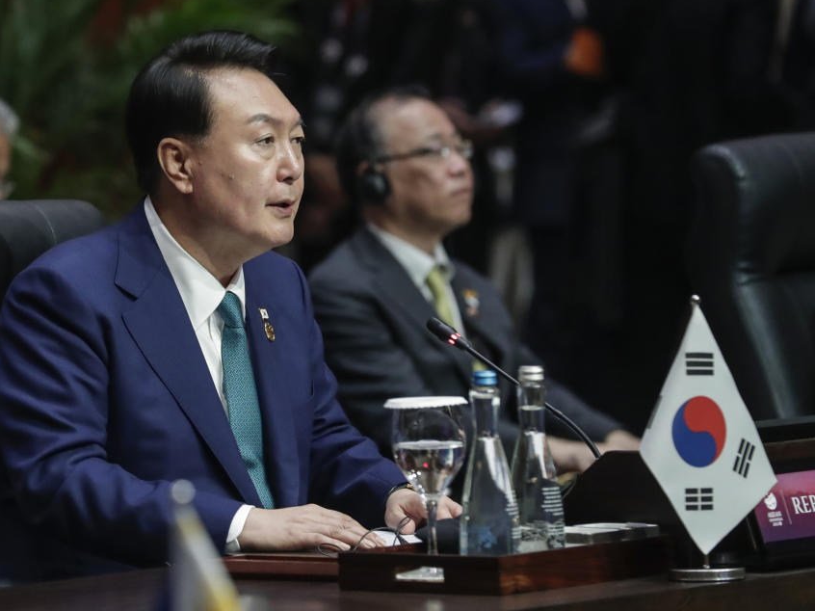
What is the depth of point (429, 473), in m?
6.274
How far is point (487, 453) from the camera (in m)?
6.208
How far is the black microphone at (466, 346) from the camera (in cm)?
663.4
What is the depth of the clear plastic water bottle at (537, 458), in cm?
626.3
